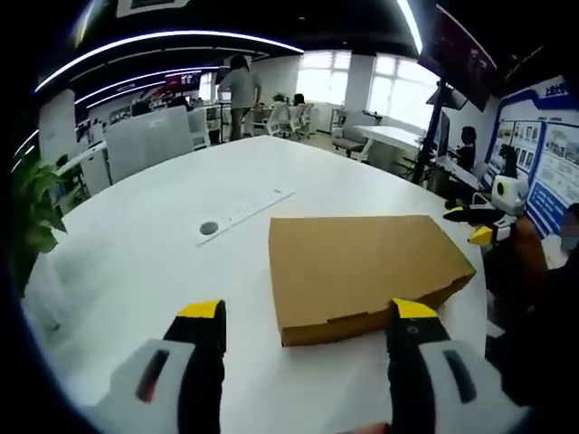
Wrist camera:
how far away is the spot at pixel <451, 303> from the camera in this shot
0.258 meters

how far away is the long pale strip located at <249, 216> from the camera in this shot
0.412 meters

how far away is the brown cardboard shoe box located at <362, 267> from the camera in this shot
0.206 meters

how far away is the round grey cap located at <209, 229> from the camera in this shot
0.364 meters

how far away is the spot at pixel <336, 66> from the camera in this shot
3.990 meters

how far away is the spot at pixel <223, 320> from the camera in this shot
0.095 meters

